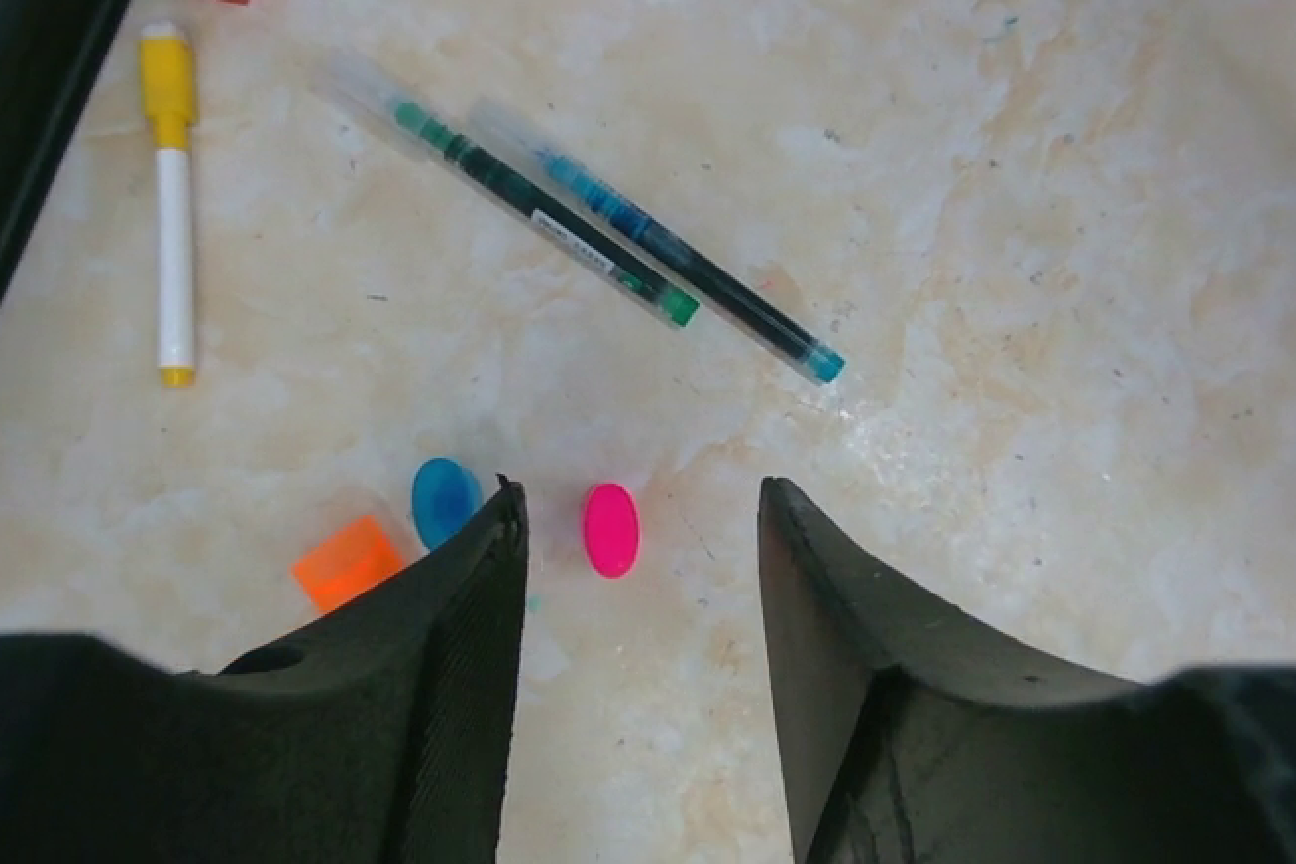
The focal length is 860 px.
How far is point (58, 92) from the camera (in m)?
0.26
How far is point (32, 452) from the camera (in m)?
0.25
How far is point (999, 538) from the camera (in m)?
0.27
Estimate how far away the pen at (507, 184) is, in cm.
27.3
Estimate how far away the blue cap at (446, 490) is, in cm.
22.9
